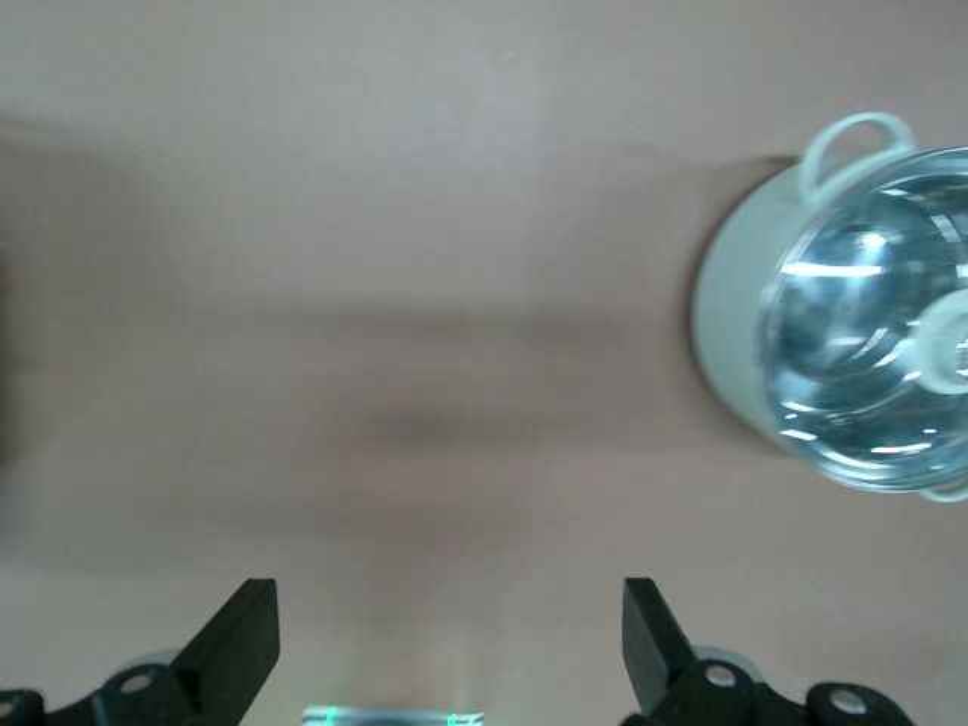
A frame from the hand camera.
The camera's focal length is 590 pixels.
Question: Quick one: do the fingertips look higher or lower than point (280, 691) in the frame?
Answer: higher

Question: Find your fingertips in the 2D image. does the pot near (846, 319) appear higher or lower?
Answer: higher

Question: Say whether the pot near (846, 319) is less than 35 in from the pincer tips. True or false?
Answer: true

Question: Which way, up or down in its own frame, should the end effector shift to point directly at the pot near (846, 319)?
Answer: up

